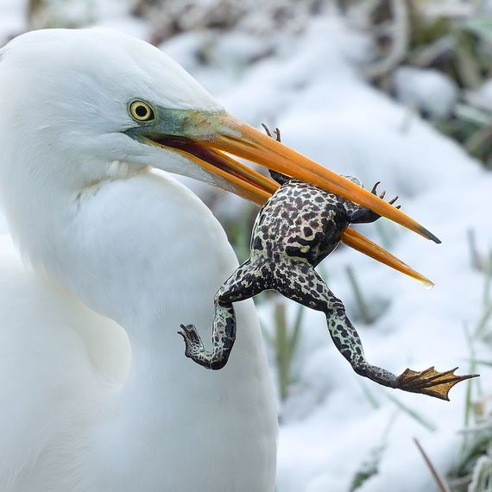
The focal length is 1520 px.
distance from camera to the spotted frog near (298,280) (mm) ... 701
